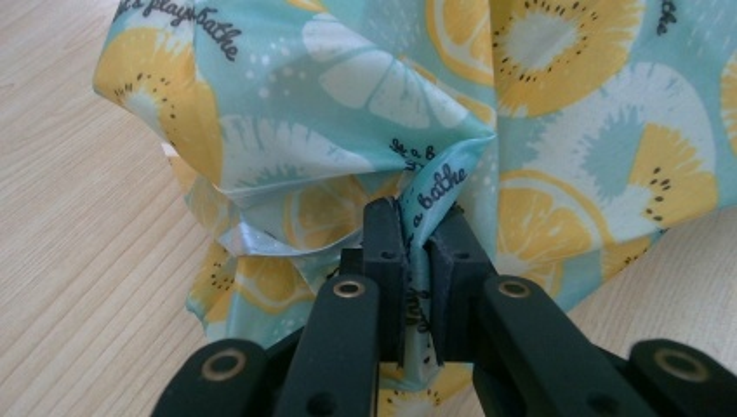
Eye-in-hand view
[INFO] the spot at pixel (x=680, y=313) depth: 0.141 meters
[INFO] the spot at pixel (x=126, y=381) depth (from camera): 0.149 meters
[INFO] range to the spot at pixel (x=59, y=94): 0.233 meters
[INFO] depth of the spot at pixel (x=136, y=278): 0.169 meters
[INFO] sensor-to-spot at pixel (x=40, y=299) distance: 0.169 meters
[INFO] the spot at pixel (x=162, y=372) distance from viewpoint: 0.149 meters
[INFO] the spot at pixel (x=72, y=339) z-depth: 0.159 meters
